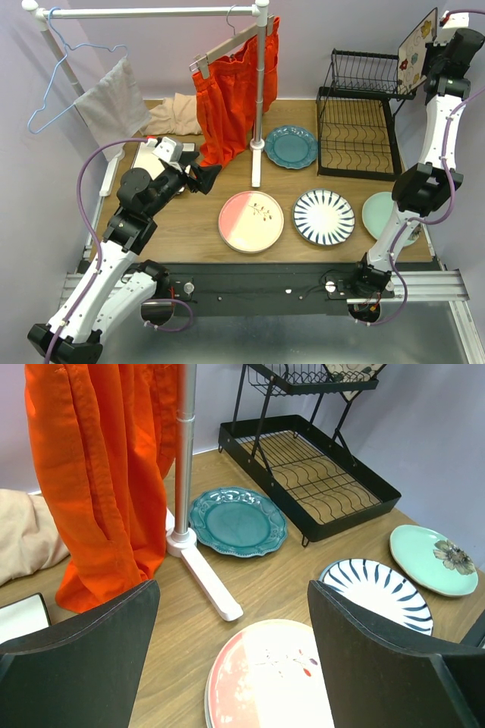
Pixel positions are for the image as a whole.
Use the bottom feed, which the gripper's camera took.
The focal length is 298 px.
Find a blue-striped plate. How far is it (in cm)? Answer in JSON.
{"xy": [375, 592], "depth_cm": 55.7}
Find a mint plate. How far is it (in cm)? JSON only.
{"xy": [433, 559], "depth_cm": 66.2}
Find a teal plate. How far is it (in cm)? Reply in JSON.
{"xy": [237, 519], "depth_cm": 62.6}
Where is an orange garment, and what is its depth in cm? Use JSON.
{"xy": [99, 477], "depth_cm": 23.2}
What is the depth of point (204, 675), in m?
0.42
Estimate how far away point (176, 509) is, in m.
0.48
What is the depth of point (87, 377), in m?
0.18
